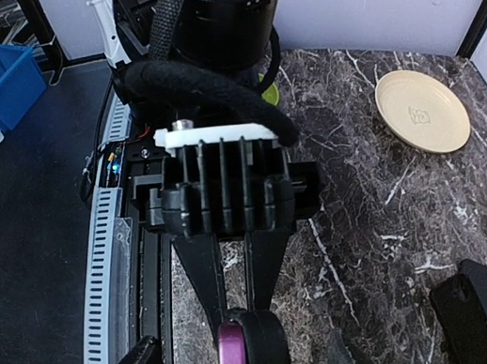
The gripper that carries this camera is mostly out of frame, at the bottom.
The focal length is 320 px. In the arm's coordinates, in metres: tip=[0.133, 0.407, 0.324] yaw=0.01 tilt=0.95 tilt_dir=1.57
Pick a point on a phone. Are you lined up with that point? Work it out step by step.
Phone: pixel (473, 348)
Where the gripper would land, going straight down: (245, 352)
Error right in the image ≈ 0.318 m
Error up in the image ≈ -0.035 m
Image right, in the arm's axes = (cos(yaw), sin(yaw)) = (cos(0.01), sin(0.01)) = (1.000, 0.010)
Image up, in the arm's axes = (-sin(yaw), cos(yaw)) = (-0.010, 1.000)
Move = error right × image right + error up × image up = 0.318 × (1.000, 0.010) + (-0.035) × (-0.010, 1.000) = (0.318, -0.032) m
Goal = tip + move = (0.133, 0.407) + (0.318, -0.032) = (0.451, 0.375) m
Distance to move = √(0.318² + (-0.032)²) = 0.320 m
Lined up (within 0.02 m)? 0.320 ≥ 0.02, so no
